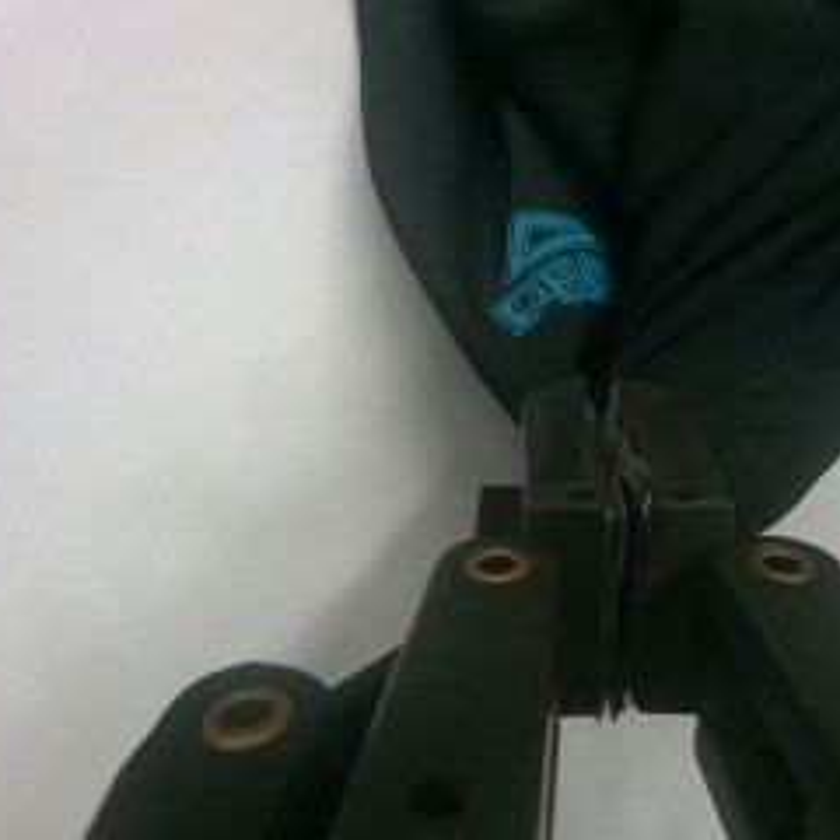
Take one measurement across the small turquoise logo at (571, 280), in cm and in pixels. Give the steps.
Real size ≈ 1.9 cm
Edge pixels: (507, 267), (610, 288)
Size in the image = √((610 − 507)² + (288 − 267)²) = 105 px
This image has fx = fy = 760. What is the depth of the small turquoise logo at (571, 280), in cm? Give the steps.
Distance = focal length × real size ÷ size in the image = 760 × 1.9 ÷ 105 = 13.8 cm
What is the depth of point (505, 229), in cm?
14.3
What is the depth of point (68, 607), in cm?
13.5
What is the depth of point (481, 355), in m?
0.13
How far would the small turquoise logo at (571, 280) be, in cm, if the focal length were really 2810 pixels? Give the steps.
Distance = focal length × real size ÷ size in the image = 2810 × 1.9 ÷ 105 = 50.8 cm
